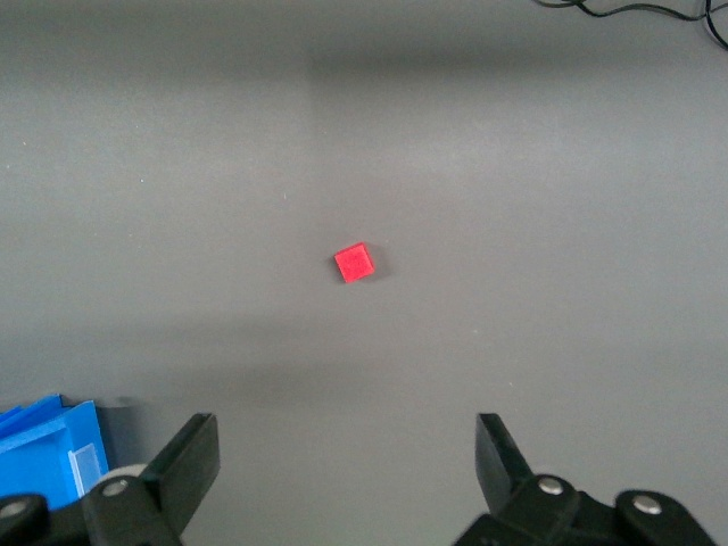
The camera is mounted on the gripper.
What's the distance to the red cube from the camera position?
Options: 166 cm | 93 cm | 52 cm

52 cm

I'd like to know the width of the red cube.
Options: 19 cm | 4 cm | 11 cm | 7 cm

4 cm

